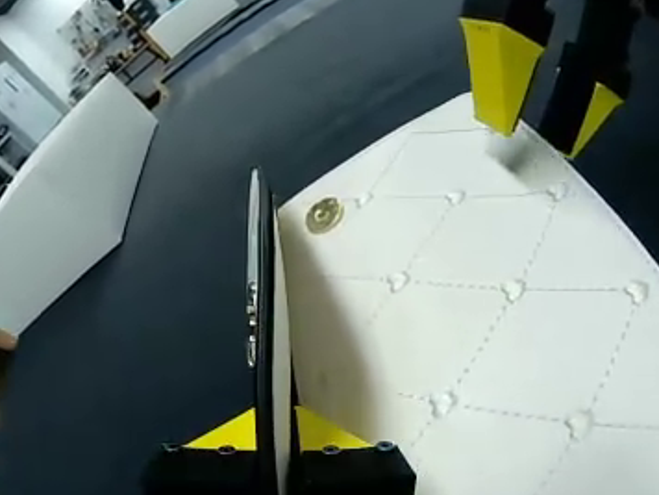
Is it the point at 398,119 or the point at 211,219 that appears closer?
the point at 398,119

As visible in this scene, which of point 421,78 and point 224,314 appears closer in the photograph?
point 224,314

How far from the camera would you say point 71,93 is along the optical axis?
4.095m

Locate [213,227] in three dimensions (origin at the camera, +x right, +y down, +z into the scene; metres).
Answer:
(-0.102, -0.019, 0.339)

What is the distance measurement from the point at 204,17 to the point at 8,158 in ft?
11.109

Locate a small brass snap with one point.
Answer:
(324,215)

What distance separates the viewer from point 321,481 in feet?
0.240

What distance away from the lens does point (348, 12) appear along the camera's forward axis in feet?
1.788

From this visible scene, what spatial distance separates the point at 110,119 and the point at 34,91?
473.5 cm

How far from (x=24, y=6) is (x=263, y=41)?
17.784ft

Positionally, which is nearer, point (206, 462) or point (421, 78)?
point (206, 462)

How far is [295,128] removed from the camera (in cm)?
37.4

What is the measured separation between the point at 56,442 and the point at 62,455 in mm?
24

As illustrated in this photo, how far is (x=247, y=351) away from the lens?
23.1 centimetres

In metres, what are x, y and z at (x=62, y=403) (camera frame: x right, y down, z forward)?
(-0.263, 0.154, 0.301)

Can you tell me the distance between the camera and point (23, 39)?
3467 mm

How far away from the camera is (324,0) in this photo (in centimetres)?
66.0

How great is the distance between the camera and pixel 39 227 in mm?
380
